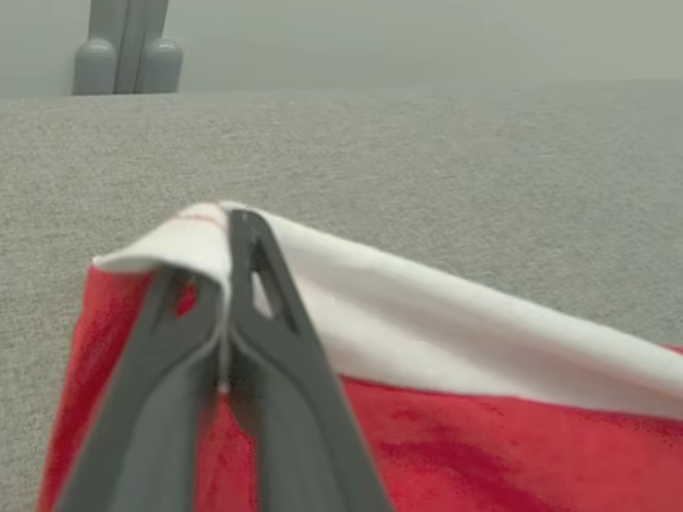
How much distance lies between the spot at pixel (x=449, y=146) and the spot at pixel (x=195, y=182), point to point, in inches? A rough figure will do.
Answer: 6 inches
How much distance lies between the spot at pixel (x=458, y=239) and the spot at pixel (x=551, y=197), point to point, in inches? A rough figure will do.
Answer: 3 inches
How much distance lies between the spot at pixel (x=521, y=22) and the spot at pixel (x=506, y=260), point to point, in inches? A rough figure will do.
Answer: 24 inches
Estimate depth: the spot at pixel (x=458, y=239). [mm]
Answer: 329 millimetres
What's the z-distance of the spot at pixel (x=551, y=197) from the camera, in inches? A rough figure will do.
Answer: 15 inches
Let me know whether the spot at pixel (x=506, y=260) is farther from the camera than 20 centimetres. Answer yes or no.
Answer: Yes
